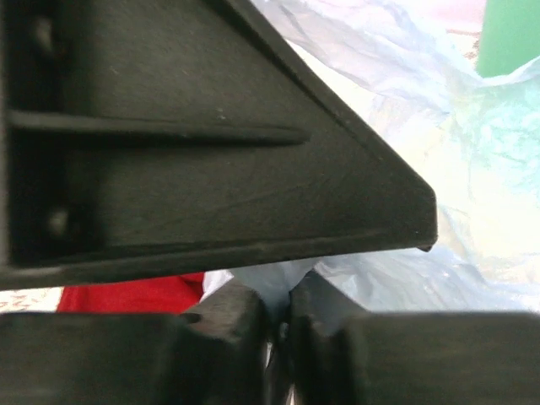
<question>Which one is more in the foreground, pixel x=111, y=316 or pixel x=149, y=203?</question>
<answer>pixel x=111, y=316</answer>
<question>Estimate the camera's range to pixel x=258, y=145. Use inches. A rough figure will do. Leave out the unit.</question>
<answer>3</answer>
<question>In this picture, how far from the camera is pixel x=461, y=40 in inches? A rough figure will do. Leave out the unit.</question>
<answer>21</answer>
